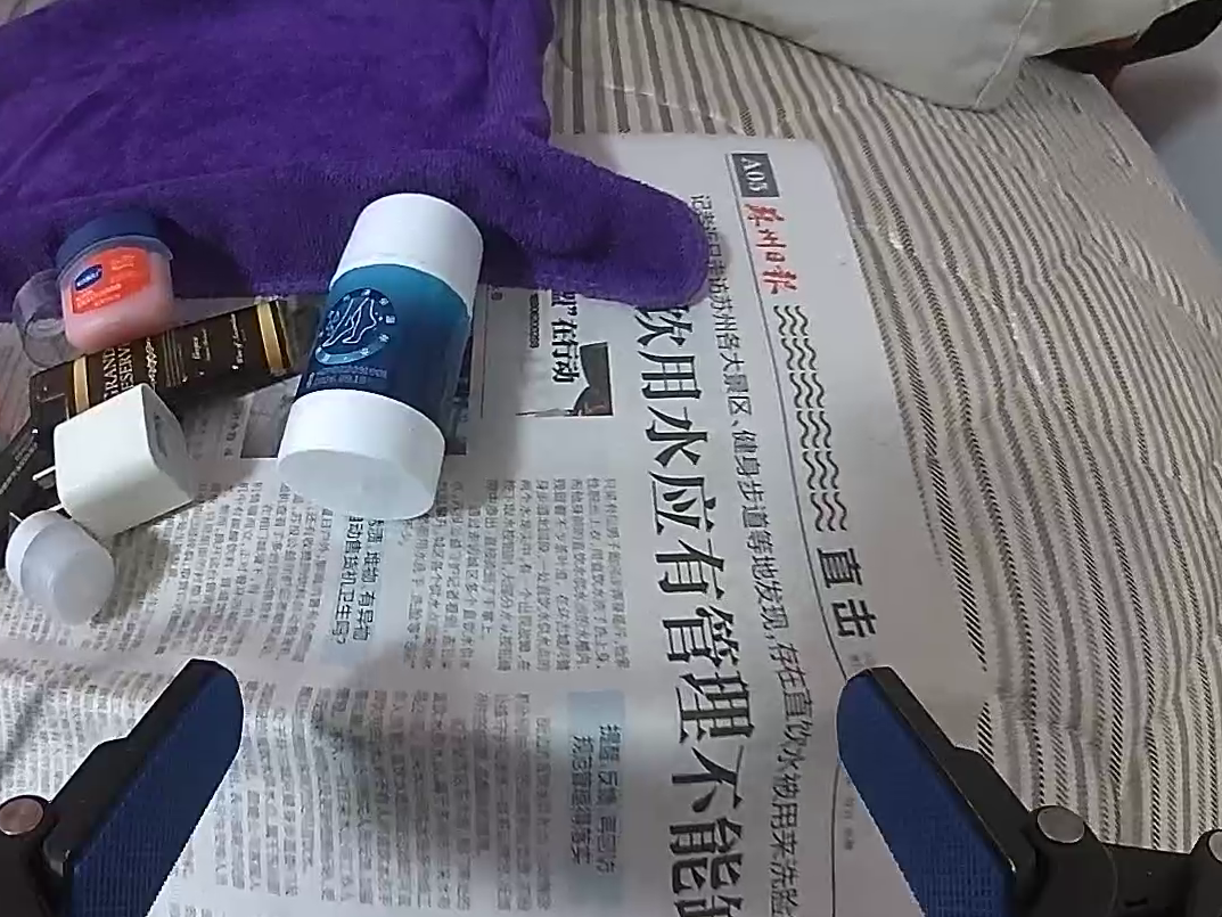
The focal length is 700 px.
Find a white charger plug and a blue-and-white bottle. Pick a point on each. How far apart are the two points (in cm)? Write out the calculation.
White charger plug: pixel (117, 463), depth ~ 14.3 cm
Blue-and-white bottle: pixel (379, 354), depth ~ 14.4 cm
Gap in the image plane ~ 6.9 cm
Depth gap = 14.4 - 14.3 = 0.1 cm
Total distance = sqrt(gap in the image plane**2 + depth gap**2) = sqrt(6.9**2 + 0.1**2) = 6.9 cm
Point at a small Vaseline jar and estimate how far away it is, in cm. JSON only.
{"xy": [112, 275], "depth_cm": 16.0}
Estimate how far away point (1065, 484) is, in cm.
16.6
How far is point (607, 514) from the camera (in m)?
0.162
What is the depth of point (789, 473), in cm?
16.6
